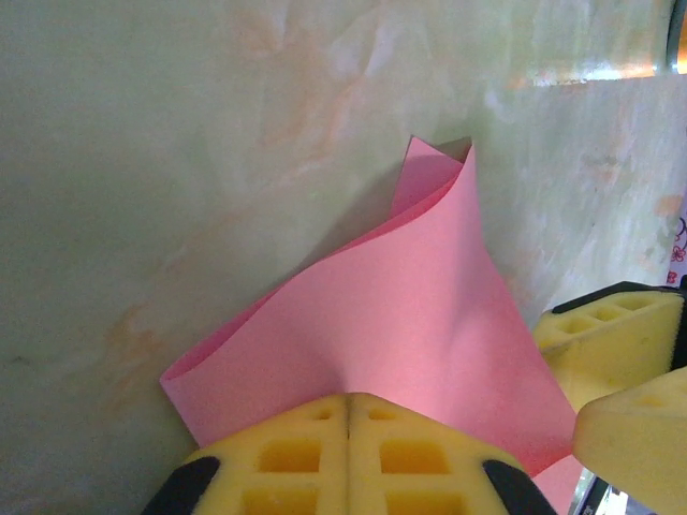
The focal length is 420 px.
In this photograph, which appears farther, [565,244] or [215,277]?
[565,244]

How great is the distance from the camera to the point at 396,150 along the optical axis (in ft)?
0.30

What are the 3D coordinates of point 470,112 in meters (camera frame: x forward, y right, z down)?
(0.110, 0.033, -0.038)

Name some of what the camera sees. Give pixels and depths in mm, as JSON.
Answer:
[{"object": "pink paper sheet", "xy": [408, 311], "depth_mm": 96}]

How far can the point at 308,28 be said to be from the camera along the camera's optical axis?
69 mm

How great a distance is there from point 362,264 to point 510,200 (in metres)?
0.08

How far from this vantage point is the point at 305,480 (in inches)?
2.32

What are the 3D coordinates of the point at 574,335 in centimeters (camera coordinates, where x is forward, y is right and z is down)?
(13.2, 7.3, 2.5)

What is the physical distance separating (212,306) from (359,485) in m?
0.03

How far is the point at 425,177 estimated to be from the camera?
0.327 ft

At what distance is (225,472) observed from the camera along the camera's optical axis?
0.198ft

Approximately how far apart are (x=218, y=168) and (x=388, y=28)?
46mm

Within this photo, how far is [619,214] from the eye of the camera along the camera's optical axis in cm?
25.6

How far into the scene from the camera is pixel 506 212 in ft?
0.45

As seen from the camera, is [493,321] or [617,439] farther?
[493,321]

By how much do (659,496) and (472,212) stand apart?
76 mm

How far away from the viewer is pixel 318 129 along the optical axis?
75mm

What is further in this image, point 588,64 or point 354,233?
point 588,64
